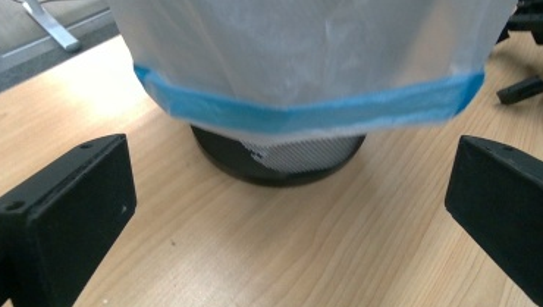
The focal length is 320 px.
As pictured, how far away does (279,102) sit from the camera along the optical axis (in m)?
0.15

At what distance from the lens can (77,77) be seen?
1.265ft

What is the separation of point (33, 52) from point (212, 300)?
1.61 meters

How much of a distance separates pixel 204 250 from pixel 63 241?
0.687 feet

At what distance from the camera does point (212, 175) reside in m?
0.31

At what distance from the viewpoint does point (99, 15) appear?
1.54 metres

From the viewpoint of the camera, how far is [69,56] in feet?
4.46

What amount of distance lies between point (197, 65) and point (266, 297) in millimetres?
179

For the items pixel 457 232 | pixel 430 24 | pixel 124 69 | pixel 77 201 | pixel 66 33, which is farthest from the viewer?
pixel 66 33

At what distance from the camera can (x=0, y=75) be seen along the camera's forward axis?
1288 millimetres

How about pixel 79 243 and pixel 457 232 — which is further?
pixel 457 232

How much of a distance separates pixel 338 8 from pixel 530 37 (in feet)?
1.55

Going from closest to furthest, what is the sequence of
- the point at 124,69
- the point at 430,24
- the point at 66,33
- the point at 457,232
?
the point at 430,24, the point at 457,232, the point at 124,69, the point at 66,33

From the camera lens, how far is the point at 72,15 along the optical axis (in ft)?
5.06

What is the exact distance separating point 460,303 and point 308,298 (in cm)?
11.5

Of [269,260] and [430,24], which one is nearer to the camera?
[430,24]

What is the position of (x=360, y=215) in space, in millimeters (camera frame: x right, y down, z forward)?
(79, 55, 284)

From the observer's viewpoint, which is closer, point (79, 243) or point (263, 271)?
point (79, 243)

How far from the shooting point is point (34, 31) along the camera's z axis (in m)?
1.46

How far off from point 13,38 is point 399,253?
1830 mm

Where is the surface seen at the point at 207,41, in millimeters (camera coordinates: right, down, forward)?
(-28, -49, 138)

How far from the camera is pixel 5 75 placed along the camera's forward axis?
1.29 m

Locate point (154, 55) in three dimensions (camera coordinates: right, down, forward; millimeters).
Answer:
(-63, -53, 171)
